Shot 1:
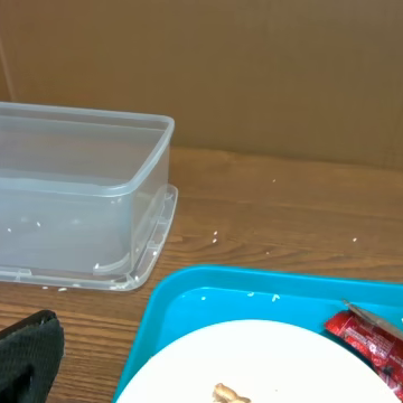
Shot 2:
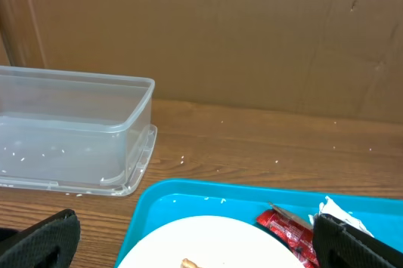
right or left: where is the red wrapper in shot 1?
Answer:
right
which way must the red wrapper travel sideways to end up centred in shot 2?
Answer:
left
